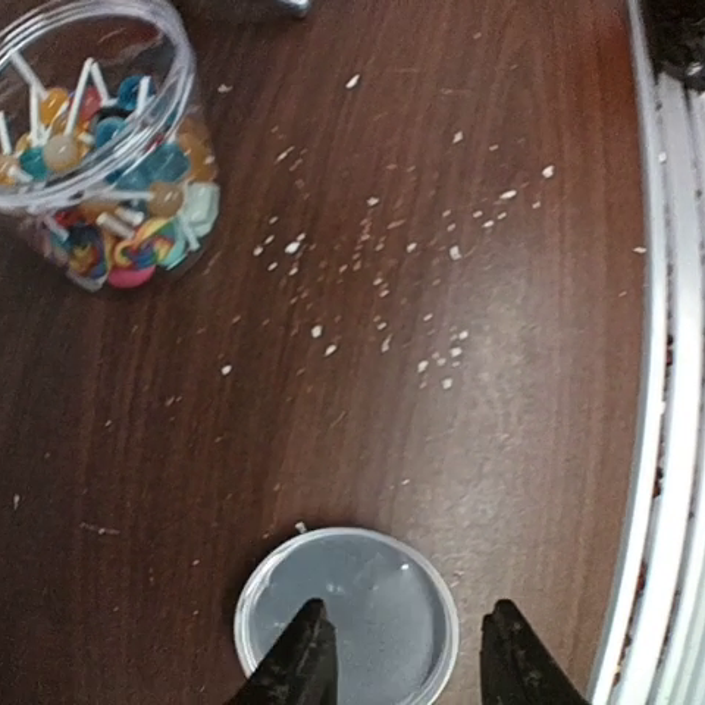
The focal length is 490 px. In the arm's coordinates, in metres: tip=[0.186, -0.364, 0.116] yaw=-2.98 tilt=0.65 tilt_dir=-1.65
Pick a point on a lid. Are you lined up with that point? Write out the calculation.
Lid: at (388, 601)
Where the gripper would land if lowered straight down: (362, 545)
Gap right in the picture ≈ 0.011 m
Gap up in the picture ≈ -0.025 m
Picture right, in the arm's axes = (cos(yaw), sin(yaw)) = (cos(-2.98), sin(-2.98)) = (-0.987, -0.161)
Picture up, in the arm's axes = (-sin(yaw), cos(yaw)) = (0.161, -0.987)
Move = gap right × picture right + gap up × picture up = 0.011 × (-0.987, -0.161) + (-0.025) × (0.161, -0.987) = (-0.015, 0.023) m
New position = tip + move = (0.186, -0.364) + (-0.015, 0.023) = (0.171, -0.341) m
Distance to move = √((-0.015)² + 0.023²) = 0.027 m
Lined up (within 0.02 m)? 0.027 ≥ 0.02, so no
